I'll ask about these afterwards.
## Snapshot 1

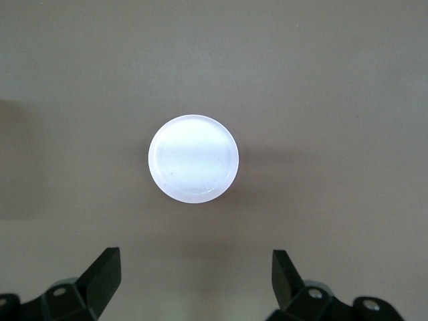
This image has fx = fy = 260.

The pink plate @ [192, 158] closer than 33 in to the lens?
Yes.
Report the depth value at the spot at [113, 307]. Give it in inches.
The depth is 24.4 in.
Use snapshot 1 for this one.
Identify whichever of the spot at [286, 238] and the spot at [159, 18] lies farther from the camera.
The more distant is the spot at [286, 238].
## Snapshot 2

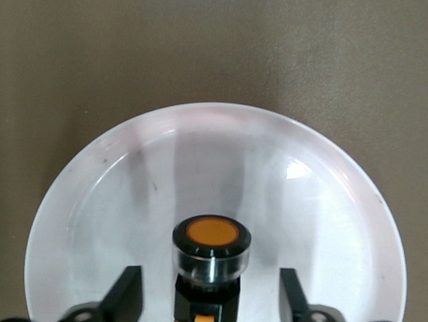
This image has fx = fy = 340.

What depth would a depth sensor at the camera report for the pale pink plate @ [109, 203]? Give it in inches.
Close to 7.0 in.
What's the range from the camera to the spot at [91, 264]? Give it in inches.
Its depth is about 7.3 in.
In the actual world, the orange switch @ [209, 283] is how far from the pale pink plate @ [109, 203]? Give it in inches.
2.7 in or so.
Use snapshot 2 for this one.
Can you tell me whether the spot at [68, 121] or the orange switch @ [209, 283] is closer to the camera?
That's the orange switch @ [209, 283].
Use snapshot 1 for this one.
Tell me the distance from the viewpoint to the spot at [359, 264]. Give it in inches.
It's about 23.6 in away.
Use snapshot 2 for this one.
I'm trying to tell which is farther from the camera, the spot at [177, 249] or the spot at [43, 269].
That's the spot at [43, 269].
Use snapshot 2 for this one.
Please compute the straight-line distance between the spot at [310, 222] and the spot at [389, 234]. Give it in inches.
About 1.5 in, straight-line.
